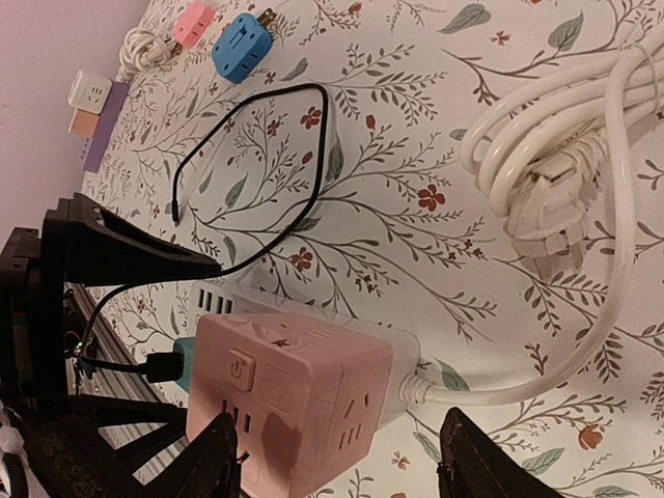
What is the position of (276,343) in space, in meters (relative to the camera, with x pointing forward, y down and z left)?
(0.111, 0.031, 0.019)

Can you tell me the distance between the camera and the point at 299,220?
0.727ft

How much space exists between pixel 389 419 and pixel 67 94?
760mm

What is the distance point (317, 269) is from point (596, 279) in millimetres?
152

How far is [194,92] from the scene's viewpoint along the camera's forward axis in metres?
0.33

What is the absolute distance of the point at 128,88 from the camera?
0.47 meters

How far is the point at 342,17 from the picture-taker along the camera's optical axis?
8.87 inches

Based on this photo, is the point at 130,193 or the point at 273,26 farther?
the point at 130,193

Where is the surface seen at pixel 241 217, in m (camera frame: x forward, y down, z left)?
(0.258, -0.022, 0.069)

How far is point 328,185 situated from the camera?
215 millimetres

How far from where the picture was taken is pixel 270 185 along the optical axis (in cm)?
24.4

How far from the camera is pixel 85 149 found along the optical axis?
0.48 metres

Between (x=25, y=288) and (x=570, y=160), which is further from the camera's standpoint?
(x=570, y=160)

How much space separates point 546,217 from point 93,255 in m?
0.17

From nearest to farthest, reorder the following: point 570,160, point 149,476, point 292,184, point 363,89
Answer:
point 570,160
point 363,89
point 292,184
point 149,476

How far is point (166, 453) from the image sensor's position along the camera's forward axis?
0.980 feet

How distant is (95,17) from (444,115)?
0.74m
